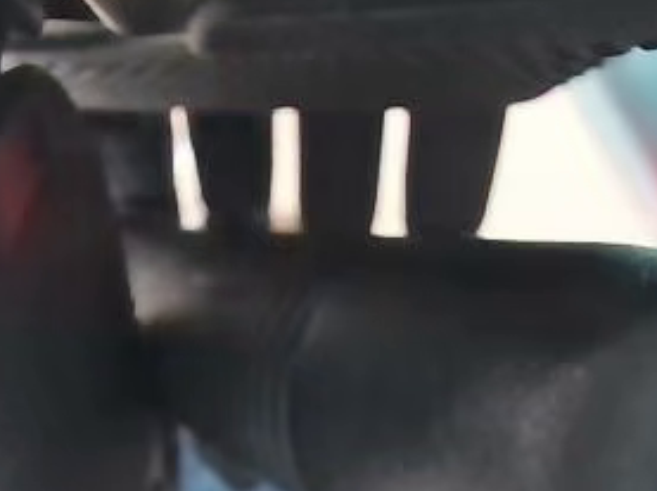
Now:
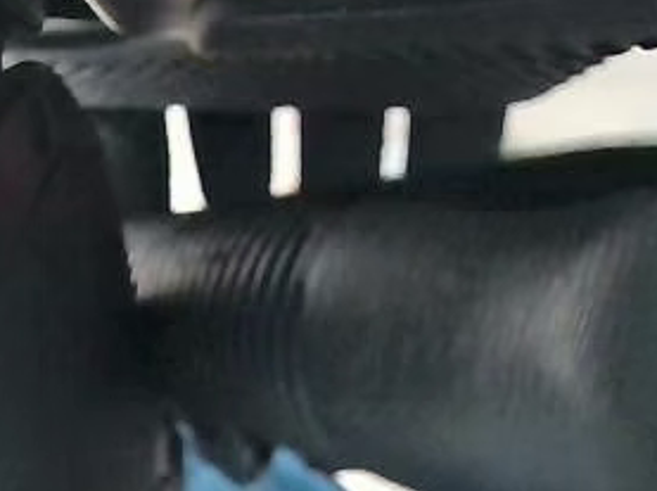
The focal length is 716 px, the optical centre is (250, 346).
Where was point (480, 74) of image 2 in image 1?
on the gripper
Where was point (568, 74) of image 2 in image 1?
on the gripper
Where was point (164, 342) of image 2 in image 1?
moved
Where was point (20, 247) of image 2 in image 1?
on the gripper
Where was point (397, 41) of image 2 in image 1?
on the gripper
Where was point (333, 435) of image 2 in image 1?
on the gripper
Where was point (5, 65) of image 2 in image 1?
on the gripper
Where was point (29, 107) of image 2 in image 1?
on the gripper
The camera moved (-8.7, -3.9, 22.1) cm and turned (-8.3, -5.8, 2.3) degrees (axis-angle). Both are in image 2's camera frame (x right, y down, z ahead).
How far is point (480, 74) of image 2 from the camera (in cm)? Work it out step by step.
Match in image 1: it moves with the camera, so can't triangulate
Depth by eye ≈ 7.1 cm
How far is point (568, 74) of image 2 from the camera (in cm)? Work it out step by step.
Match in image 1: it moves with the camera, so can't triangulate
Depth by eye ≈ 7.0 cm
